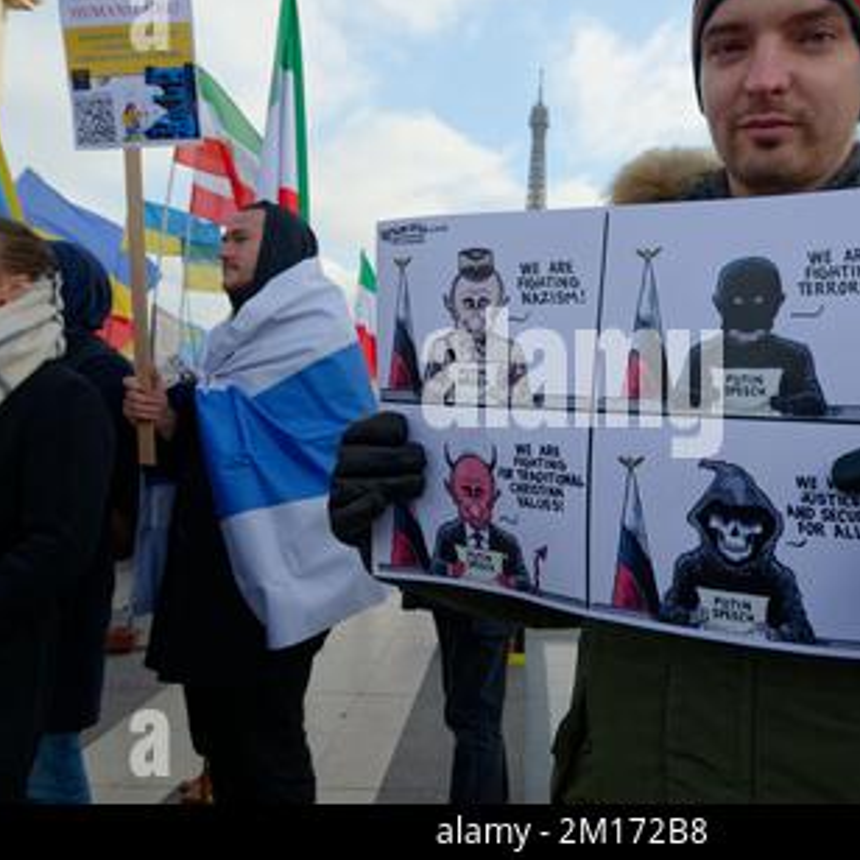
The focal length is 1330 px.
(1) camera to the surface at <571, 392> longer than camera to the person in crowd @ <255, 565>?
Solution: No
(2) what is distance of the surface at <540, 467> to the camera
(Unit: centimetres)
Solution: 184.1 centimetres.
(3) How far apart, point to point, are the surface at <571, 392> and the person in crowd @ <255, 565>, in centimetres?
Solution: Roughly 173.0 centimetres in a straight line.
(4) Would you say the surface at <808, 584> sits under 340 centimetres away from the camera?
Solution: Yes
